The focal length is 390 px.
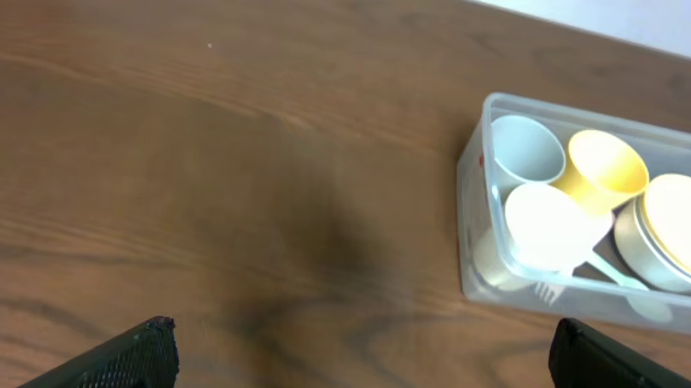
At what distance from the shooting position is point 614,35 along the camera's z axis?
63.2 cm

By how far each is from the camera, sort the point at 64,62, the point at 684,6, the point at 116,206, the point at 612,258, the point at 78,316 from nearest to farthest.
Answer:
the point at 78,316 → the point at 116,206 → the point at 612,258 → the point at 64,62 → the point at 684,6

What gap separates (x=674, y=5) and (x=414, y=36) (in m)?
0.412

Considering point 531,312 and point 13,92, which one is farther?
point 13,92

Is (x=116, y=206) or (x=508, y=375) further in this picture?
(x=116, y=206)

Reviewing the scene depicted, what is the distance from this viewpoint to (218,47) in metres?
0.485

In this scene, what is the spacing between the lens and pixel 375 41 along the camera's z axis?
539mm

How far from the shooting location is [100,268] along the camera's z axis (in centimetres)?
32.6

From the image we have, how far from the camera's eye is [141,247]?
1.114 ft

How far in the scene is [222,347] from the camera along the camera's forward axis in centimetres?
30.7

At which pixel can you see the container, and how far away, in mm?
(474, 244), 338 mm

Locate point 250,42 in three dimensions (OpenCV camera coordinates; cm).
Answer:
(-11.8, -18.8, 49.8)

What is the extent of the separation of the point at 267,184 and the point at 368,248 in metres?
0.117

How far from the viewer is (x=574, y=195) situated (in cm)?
35.8

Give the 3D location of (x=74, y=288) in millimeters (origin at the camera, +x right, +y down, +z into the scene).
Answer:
(-213, 75, 314)

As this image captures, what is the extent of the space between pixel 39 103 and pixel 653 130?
0.614 metres

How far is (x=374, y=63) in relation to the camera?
0.514m

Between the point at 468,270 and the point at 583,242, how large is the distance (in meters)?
0.096
